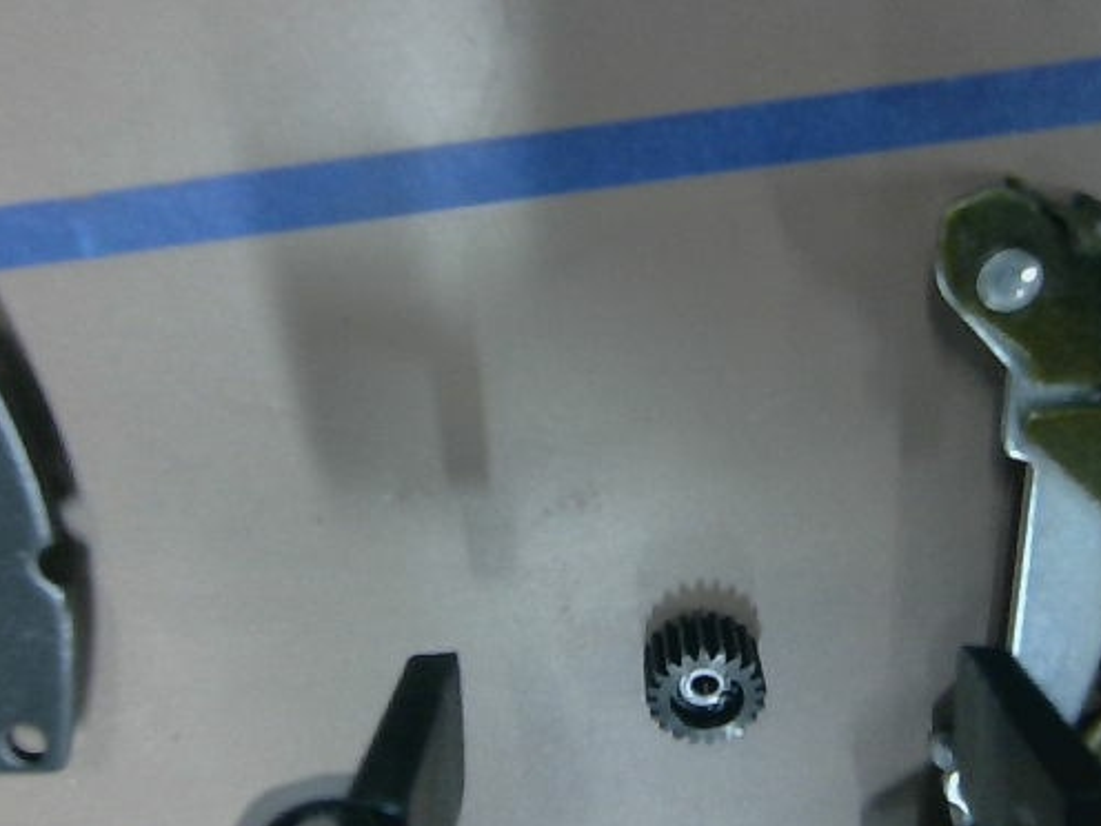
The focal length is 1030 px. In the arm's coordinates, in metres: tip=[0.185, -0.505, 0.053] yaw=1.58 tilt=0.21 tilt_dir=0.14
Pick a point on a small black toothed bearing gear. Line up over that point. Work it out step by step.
Small black toothed bearing gear: pixel (704, 689)
Going straight down, the gripper lands at: (689, 589)
Error right in the image ≈ 0.002 m
Error up in the image ≈ -0.016 m
Image right, in the arm's axes = (cos(yaw), sin(yaw)) = (cos(1.58), sin(1.58)) = (-0.009, 1.000)
Image up, in the arm's axes = (-sin(yaw), cos(yaw)) = (-1.000, -0.009)
Move = error right × image right + error up × image up = 0.002 × (-0.009, 1.000) + (-0.016) × (-1.000, -0.009) = (0.016, 0.002) m
Goal = tip + move = (0.185, -0.505) + (0.016, 0.002) = (0.201, -0.503) m
Distance to move = √(0.016² + 0.002²) = 0.016 m
Lined up already (within 0.02 m)? 0.016 < 0.02, so yes
